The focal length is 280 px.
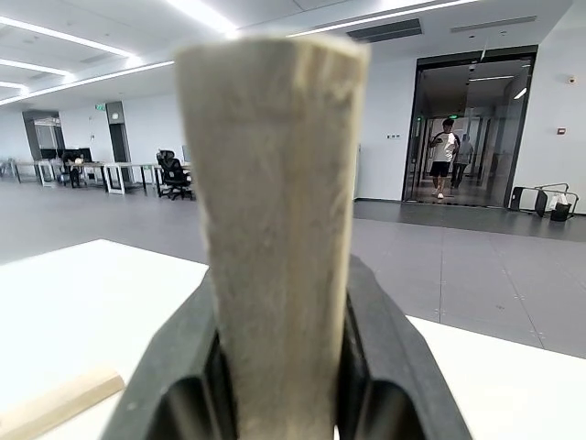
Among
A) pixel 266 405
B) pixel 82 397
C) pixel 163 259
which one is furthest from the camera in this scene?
pixel 163 259

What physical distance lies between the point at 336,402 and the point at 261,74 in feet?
0.217

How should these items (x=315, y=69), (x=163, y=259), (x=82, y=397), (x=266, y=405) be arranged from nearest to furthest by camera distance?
(x=315, y=69), (x=266, y=405), (x=82, y=397), (x=163, y=259)

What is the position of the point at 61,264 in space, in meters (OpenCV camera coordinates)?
(-0.498, 0.062, 0.601)

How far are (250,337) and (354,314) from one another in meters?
0.024

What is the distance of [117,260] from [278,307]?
68.7 centimetres

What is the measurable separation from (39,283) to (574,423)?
774 mm

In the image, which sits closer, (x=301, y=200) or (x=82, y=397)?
(x=301, y=200)

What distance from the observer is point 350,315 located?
0.204 feet

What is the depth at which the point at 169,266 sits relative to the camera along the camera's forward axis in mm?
593

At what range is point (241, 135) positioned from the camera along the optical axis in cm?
4.3

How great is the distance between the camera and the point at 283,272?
0.169ft

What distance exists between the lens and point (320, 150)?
4.4cm

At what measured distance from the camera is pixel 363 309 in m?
0.064

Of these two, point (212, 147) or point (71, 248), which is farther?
point (71, 248)

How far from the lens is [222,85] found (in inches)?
1.61

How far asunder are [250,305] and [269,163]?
0.027 metres

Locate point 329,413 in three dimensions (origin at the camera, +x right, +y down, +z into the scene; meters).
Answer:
(0.009, 0.041, 0.064)

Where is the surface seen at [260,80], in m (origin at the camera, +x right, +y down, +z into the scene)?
(-0.005, -0.022, 0.040)

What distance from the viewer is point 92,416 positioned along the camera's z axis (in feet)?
0.822

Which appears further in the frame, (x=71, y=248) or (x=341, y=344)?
(x=71, y=248)

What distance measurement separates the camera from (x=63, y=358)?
324 mm
